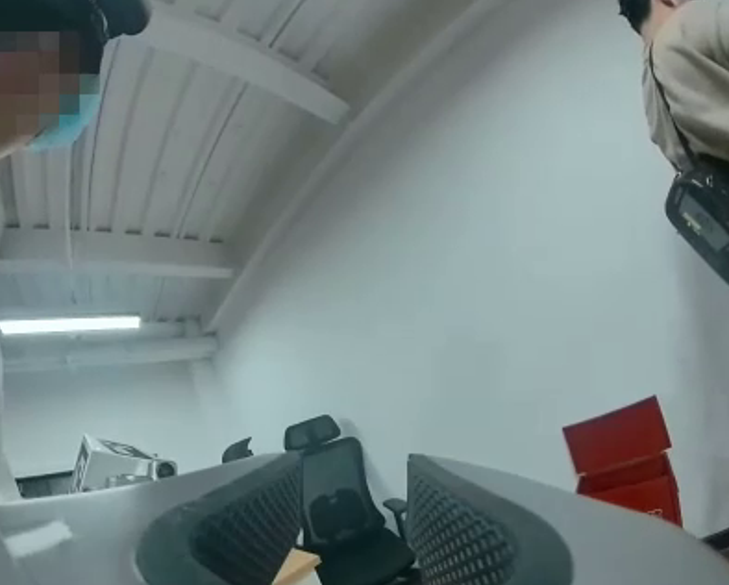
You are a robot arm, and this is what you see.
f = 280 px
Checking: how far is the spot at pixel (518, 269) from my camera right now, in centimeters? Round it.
89 centimeters.

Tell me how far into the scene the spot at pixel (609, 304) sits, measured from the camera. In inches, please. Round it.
27 inches.

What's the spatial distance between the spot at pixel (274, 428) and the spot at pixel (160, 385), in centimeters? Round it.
148 centimeters.

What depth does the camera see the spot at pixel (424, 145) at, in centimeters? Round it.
115 centimeters.

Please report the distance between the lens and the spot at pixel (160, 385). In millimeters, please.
2279 millimeters.

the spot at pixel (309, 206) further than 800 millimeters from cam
Yes.

